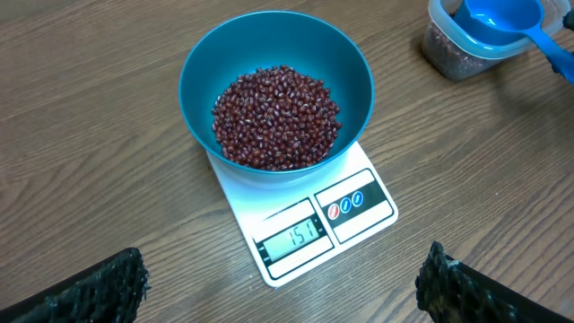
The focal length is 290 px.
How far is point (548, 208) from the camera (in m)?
0.324
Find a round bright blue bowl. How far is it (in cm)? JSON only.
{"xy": [264, 39], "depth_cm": 30.0}
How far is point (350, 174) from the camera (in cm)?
30.8
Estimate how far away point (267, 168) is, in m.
0.275
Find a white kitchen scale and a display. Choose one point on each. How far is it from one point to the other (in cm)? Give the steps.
White kitchen scale: pixel (306, 218), depth ≈ 29.0 cm
Display: pixel (300, 234), depth ≈ 28.5 cm
Offset in the image plane ≈ 1.6 cm
Depth offset = 29.0 − 28.5 = 0.5 cm
Straight-line distance = √(offset in the image plane² + depth offset²) = √(1.6² + 0.5²) = 1.7 cm
